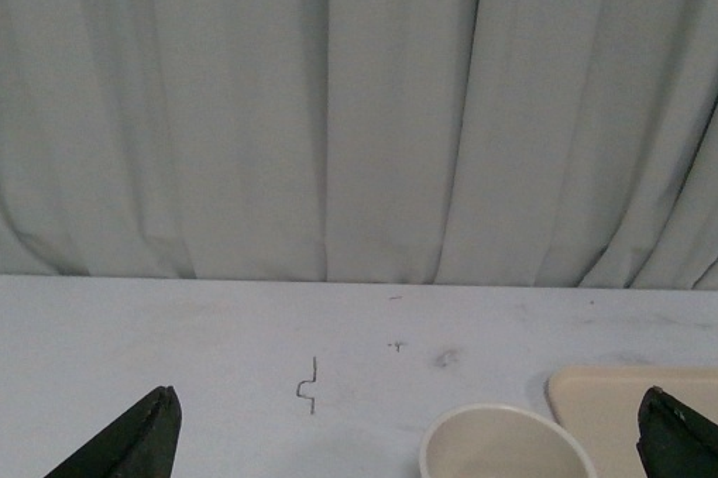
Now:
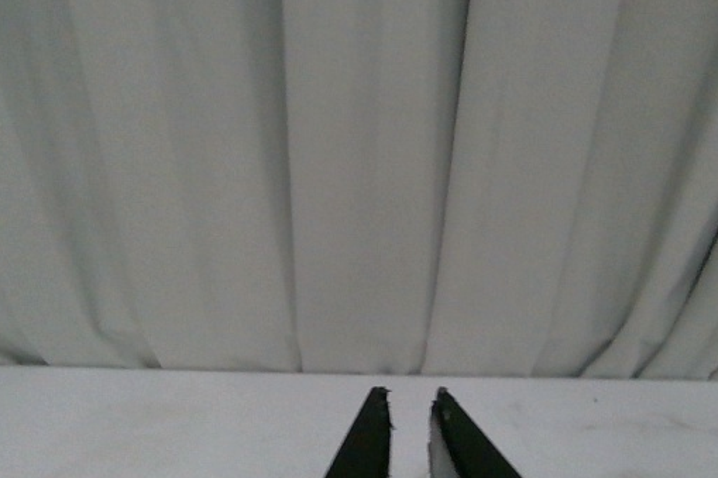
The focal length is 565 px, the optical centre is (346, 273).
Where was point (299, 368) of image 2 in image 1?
[324, 277]
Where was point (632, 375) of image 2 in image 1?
[625, 285]
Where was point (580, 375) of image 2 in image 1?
[578, 285]
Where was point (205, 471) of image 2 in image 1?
[245, 352]
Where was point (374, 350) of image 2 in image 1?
[394, 255]
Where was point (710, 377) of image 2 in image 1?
[693, 286]
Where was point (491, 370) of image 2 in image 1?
[499, 277]
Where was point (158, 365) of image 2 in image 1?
[193, 275]
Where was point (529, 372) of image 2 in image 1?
[533, 280]
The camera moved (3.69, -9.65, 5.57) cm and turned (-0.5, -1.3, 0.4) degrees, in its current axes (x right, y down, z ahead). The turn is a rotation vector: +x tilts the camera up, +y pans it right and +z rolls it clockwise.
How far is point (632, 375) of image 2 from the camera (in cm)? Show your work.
Same point in image 1: (625, 285)
Lens distortion: small
Corrected for the turn = (625, 285) rotated by (0.5, 1.3, -0.4) degrees = (641, 278)
Parallax in y = 278 − 375 = -97 px
Pixels from centre = 278 − 273 = 5 px
Depth = (focal length × move down − pixels from centre × move ahead) ÷ parallax = (565 × (-9.65) − 5 × 5.57) ÷ (-97) = (-5452.25 − 27.85) ÷ (-97) = -5480.1 ÷ (-97) = 56.5 cm
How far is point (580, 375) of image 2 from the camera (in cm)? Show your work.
Same point in image 1: (578, 285)
Lens distortion: small
Corrected for the turn = (578, 285) rotated by (0.5, 1.3, -0.4) degrees = (593, 278)
Parallax in y = 278 − 375 = -97 px
Pixels from centre = 278 − 273 = 5 px
Depth = (focal length × move down − pixels from centre × move ahead) ÷ parallax = (565 × (-9.65) − 5 × 5.57) ÷ (-97) = (-5452.25 − 27.85) ÷ (-97) = -5480.1 ÷ (-97) = 56.5 cm
